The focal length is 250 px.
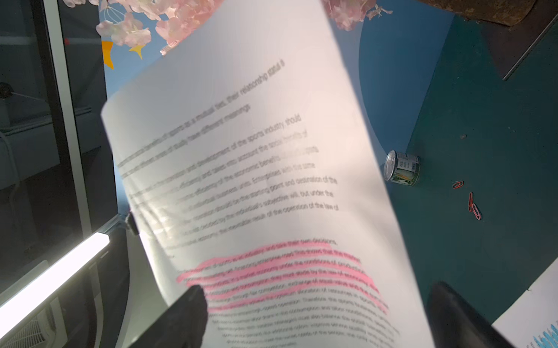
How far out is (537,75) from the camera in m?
0.274

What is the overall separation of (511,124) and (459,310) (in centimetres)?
36.4

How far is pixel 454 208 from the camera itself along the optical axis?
1.329 ft

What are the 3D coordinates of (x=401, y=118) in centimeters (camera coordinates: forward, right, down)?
(67.1, 34.8, -14.8)

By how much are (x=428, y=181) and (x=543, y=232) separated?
0.285m

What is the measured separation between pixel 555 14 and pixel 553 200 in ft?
0.700

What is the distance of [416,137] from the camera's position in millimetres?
629

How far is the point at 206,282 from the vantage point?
0.144 metres

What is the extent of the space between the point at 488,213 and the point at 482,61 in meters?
0.254

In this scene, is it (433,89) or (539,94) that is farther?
(433,89)

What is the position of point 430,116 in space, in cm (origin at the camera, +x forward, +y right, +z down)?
(56.0, 36.5, -12.9)

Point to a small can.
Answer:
(400,166)

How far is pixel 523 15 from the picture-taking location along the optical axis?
0.301 meters

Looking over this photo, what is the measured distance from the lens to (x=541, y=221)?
242 mm

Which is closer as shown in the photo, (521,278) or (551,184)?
(551,184)

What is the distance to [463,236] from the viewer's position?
37.0 cm

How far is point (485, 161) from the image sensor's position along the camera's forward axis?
344 millimetres

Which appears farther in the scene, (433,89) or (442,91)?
(433,89)
